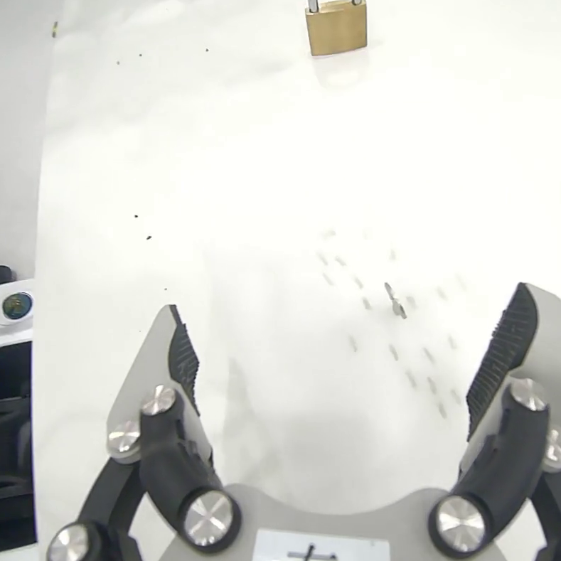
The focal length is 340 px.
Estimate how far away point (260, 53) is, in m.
0.27
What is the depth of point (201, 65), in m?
0.28
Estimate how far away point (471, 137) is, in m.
0.22
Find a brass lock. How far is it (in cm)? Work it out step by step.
Position in the image: (338, 25)
Opposite edges: (308, 6), (365, 1)
Span in the image = sqrt((365 - 308)^2 + (6 - 1)^2) = 57 px
True span: about 4.1 cm
Depth = focal length * true span / span in the image = 340 * 4.1 / 57 = 24.5 cm
